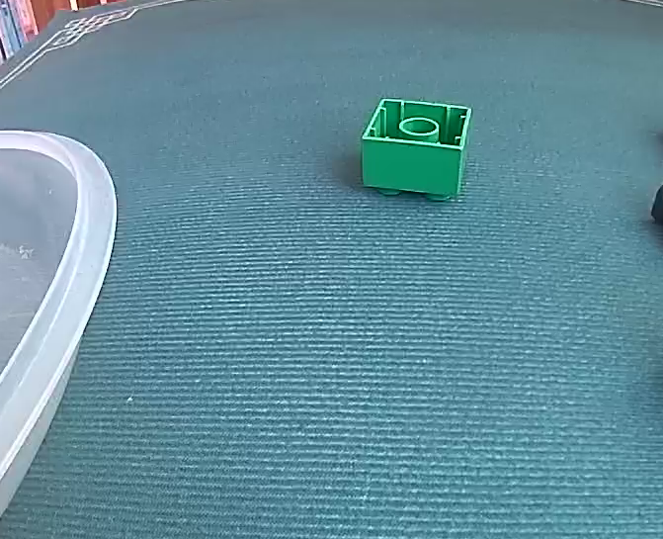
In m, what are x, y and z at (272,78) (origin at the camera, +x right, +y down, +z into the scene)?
(-0.031, -0.098, 0.298)

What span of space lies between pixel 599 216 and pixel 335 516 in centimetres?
13.6

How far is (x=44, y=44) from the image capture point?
18.14 inches

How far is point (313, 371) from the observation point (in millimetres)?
147

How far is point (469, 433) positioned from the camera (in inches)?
5.09

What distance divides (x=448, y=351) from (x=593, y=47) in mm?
270

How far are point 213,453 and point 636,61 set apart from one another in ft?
1.05

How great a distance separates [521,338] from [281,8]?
34.6cm

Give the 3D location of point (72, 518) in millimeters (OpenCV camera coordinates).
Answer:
(-60, 53, 121)

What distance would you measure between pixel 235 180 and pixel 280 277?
0.06 metres

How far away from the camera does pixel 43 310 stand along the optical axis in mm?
118

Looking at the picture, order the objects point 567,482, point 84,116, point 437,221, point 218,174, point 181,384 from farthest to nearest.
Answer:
point 84,116 > point 218,174 > point 437,221 > point 181,384 > point 567,482

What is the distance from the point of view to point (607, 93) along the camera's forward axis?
0.895 feet

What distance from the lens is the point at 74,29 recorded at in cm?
48.1

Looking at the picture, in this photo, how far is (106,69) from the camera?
1.172 ft

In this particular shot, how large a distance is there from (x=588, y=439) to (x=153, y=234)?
0.15 metres

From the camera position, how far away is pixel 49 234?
0.601 feet

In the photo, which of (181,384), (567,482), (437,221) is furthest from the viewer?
(437,221)

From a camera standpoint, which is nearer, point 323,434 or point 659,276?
point 323,434

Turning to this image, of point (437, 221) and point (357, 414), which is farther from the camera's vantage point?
point (437, 221)

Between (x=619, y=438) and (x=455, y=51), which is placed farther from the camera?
(x=455, y=51)

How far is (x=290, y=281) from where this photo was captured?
17.4 centimetres

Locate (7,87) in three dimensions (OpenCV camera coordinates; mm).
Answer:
(-228, -145, 380)
